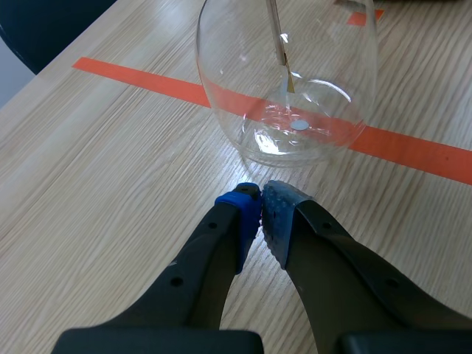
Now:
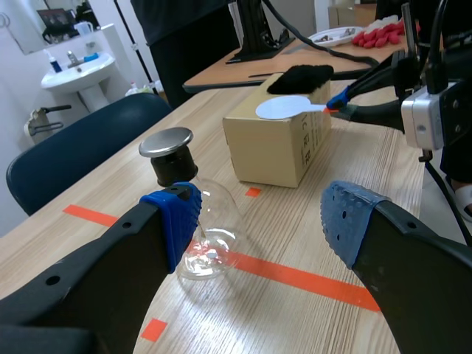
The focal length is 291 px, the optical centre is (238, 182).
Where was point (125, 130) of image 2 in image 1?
out of view
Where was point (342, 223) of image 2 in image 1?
on the gripper
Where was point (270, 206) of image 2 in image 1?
[406, 39]
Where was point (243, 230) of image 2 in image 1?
[354, 83]
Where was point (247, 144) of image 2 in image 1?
out of view
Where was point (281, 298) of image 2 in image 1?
[456, 210]
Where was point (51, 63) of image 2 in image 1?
out of view
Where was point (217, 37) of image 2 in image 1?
out of view
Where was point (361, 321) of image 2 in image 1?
out of view
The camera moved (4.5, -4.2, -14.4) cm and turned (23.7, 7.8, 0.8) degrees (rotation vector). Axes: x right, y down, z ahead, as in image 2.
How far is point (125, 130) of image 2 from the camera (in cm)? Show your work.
Same point in image 1: out of view, so can't triangulate
Depth by eye ≈ 71.8 cm
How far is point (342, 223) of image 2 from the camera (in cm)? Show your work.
Same point in image 1: it moves with the camera, so can't triangulate
Depth by eye ≈ 11.9 cm
